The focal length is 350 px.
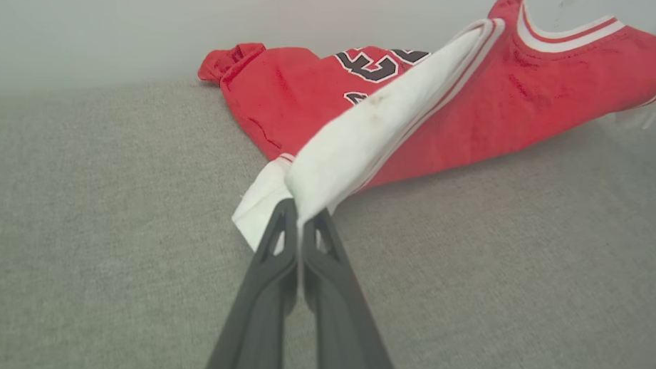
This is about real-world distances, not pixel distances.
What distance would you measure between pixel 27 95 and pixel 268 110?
8.71 inches

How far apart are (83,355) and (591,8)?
1.010m

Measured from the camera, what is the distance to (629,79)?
27.8 centimetres

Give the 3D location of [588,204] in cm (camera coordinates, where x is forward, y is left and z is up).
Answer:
(28.1, -20.8, -1.6)

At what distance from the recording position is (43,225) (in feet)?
0.640

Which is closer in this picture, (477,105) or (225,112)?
(477,105)

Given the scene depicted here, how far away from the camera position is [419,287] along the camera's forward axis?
0.677 ft

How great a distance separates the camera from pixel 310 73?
0.339m

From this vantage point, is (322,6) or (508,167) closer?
(508,167)

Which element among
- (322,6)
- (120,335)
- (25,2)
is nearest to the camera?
(120,335)

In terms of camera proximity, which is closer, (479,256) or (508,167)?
(479,256)

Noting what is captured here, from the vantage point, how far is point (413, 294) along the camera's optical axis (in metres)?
0.203

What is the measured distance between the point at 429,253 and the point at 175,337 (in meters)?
0.153

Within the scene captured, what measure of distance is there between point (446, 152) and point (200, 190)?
17.8 centimetres

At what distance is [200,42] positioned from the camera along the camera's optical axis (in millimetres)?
491

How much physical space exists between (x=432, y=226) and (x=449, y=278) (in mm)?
38

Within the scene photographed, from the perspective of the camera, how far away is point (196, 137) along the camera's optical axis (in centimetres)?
27.1

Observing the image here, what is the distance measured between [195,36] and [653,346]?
565 millimetres

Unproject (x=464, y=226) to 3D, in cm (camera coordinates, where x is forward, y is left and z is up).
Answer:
(24.3, -9.4, -2.9)

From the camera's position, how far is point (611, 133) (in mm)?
365

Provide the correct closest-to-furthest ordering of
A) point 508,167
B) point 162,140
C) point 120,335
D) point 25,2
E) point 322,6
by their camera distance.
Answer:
point 120,335 → point 162,140 → point 508,167 → point 25,2 → point 322,6

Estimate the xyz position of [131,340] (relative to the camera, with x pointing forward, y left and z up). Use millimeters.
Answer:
(162, 94, -75)

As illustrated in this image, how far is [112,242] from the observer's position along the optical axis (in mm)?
195
